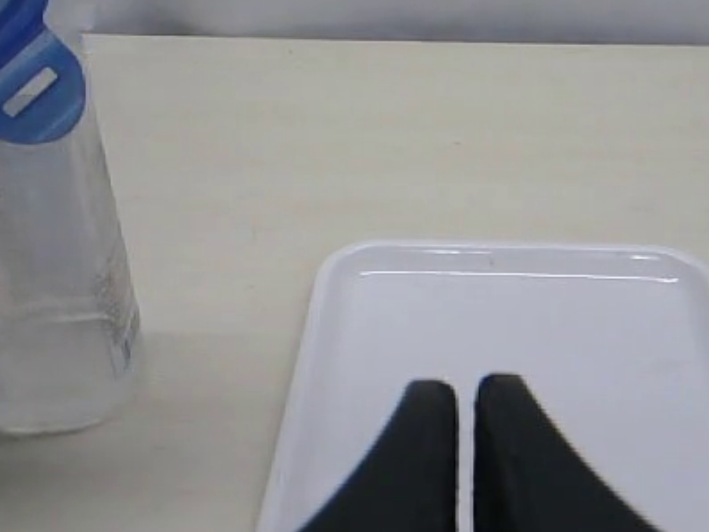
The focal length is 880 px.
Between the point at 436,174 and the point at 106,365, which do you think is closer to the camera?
the point at 106,365

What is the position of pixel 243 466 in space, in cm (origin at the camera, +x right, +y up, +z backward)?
(-4.3, -7.8, -35.5)

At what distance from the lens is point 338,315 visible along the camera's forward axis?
0.420 meters

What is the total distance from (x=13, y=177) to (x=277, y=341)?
0.483ft

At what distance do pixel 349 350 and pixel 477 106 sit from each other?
252 millimetres

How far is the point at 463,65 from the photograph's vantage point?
641 mm

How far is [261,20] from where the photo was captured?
0.688 m

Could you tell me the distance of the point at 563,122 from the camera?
1.858ft

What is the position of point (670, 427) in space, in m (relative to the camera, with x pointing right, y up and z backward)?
(0.130, -0.066, -0.355)

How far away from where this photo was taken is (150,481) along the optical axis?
351 mm

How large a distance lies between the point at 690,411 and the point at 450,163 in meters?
0.224

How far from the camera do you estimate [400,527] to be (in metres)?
0.078

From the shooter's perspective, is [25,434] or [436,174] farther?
[436,174]

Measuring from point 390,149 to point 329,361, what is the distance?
0.191 meters

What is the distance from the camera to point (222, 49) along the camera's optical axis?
67.4cm

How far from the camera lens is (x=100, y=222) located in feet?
1.112

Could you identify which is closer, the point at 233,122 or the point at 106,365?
the point at 106,365

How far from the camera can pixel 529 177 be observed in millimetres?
514

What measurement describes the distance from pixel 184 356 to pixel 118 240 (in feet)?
0.232

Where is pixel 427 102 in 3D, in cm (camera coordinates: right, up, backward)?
(5.0, 11.2, -59.5)

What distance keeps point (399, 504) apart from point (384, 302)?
344mm
